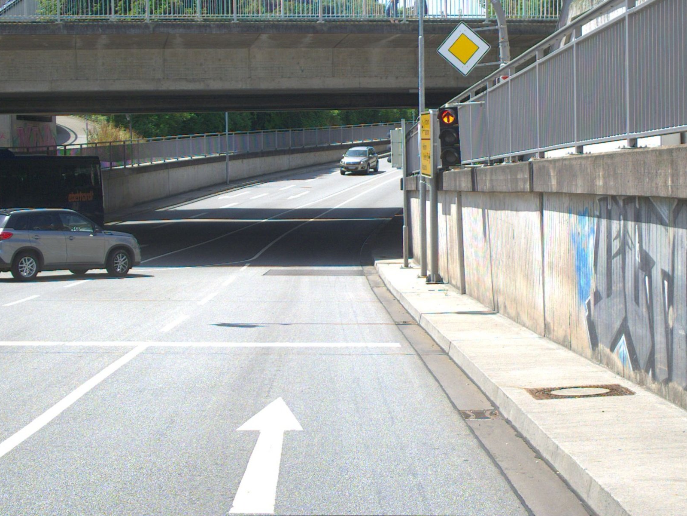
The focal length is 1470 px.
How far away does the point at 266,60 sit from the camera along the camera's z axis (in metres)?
43.2

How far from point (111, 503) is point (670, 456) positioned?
317 cm

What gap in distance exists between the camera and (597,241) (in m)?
13.7

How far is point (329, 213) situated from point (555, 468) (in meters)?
57.2

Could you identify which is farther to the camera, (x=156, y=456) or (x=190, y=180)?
(x=190, y=180)

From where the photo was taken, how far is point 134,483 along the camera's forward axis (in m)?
8.51

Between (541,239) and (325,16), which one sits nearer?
(541,239)

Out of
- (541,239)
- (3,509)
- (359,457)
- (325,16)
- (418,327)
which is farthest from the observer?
(325,16)

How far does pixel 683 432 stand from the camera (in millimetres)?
9324

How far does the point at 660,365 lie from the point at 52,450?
182 inches

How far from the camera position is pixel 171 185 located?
75.3m

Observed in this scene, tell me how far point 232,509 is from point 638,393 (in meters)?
4.62

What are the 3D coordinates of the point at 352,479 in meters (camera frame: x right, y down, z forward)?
(0.05, 1.27, 8.52)

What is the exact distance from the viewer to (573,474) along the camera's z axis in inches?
335

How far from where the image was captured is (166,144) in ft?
246

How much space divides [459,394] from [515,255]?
716cm

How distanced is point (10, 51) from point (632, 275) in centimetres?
3262

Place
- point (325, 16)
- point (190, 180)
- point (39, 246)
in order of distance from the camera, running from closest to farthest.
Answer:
point (39, 246) → point (325, 16) → point (190, 180)

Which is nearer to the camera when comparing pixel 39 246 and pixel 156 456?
pixel 156 456

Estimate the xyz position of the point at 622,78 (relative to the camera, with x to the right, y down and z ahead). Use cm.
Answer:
(241, -154, 1274)

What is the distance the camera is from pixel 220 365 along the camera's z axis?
49.5 feet

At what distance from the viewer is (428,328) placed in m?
20.2

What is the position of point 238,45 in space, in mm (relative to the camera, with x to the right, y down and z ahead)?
(-3045, -6125, 42750)
